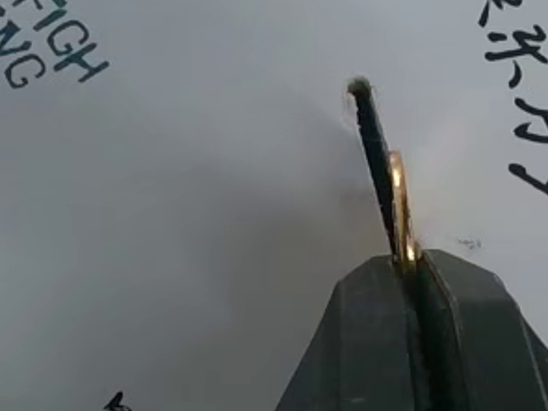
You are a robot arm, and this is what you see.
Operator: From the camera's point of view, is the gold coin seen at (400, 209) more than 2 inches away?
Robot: Yes.
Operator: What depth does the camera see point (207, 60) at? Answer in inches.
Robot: 4.9
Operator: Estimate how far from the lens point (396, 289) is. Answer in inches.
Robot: 3.3
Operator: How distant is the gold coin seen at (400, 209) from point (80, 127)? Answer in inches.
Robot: 2.1
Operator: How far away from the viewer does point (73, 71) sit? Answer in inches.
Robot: 4.8
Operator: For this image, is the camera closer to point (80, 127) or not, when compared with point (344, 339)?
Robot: No.
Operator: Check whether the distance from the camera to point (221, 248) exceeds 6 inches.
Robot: No.
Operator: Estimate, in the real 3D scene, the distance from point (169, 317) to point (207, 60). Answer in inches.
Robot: 1.7
